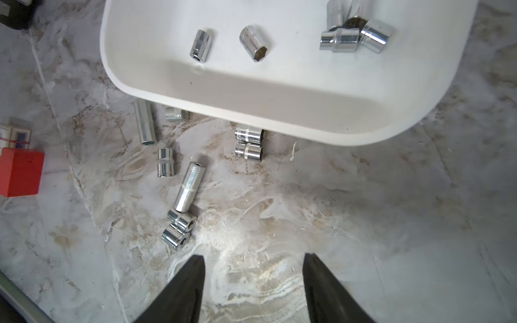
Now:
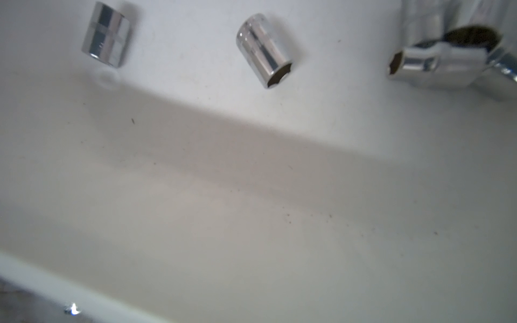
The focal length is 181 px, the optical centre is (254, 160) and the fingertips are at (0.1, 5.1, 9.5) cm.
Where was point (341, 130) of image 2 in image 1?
[297, 78]
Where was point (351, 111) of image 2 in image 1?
[302, 68]
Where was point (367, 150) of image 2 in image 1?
[311, 86]
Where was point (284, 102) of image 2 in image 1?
[268, 66]
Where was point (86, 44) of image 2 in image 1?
[191, 50]
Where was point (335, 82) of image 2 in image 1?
[292, 54]
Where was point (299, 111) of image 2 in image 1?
[274, 71]
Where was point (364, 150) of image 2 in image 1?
[310, 87]
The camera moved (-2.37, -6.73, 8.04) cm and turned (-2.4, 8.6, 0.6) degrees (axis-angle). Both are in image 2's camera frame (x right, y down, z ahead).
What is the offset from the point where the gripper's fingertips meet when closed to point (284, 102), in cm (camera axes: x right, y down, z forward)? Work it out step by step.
In image 1: (268, 66)
Lens distortion: small, but non-square pixels can throw off triangulation
Depth by eye ≈ 9.4 cm
Right of the camera ≈ 1.6 cm
Down from the camera ≈ -2.8 cm
From the fingertips = (right, down, depth) − fingertips = (1.6, -2.8, 9.4) − (0.1, 5.1, 9.5) = (1.5, -7.9, -0.1) cm
Between the fingers? no
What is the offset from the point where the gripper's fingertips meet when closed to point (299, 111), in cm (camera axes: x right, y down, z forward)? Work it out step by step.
In image 1: (274, 71)
Lens distortion: small, but non-square pixels can throw off triangulation
Depth by eye ≈ 9.3 cm
Right of the camera ≈ 2.3 cm
Down from the camera ≈ -2.3 cm
From the fingertips = (right, down, depth) − fingertips = (2.3, -2.3, 9.3) − (0.1, 5.1, 9.5) = (2.2, -7.4, -0.2) cm
Between the fingers? no
